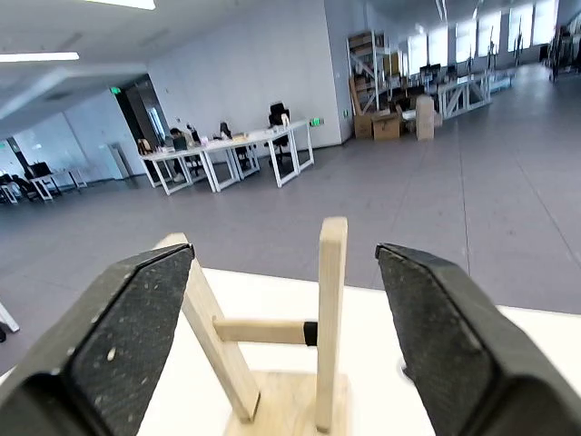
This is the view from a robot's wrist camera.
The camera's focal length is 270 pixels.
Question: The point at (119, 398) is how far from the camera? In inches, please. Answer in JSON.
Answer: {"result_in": 2.4}

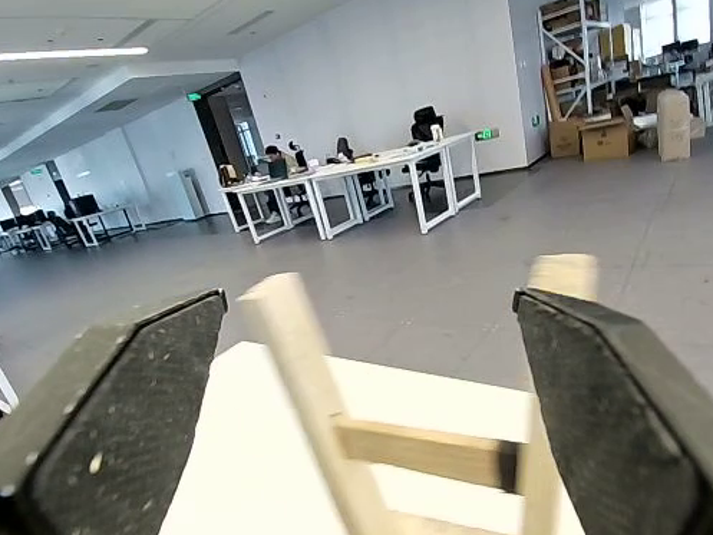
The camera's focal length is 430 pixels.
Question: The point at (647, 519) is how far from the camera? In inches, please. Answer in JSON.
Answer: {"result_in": 2.2}

